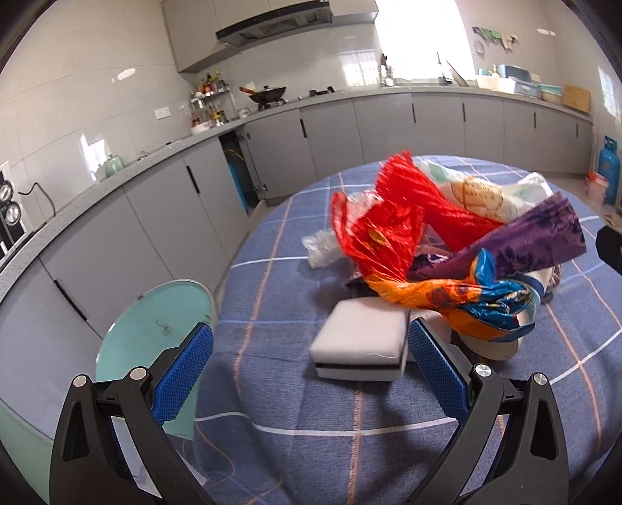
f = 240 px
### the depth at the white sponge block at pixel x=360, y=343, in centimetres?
around 12.4 cm

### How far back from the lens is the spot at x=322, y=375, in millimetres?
around 139 mm

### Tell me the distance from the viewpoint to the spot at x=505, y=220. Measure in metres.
around 0.128 m

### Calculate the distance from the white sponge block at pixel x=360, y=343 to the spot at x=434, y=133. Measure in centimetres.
around 184.9 cm

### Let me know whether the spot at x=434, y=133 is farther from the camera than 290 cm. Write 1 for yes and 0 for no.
0

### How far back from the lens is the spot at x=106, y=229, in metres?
around 0.542 m

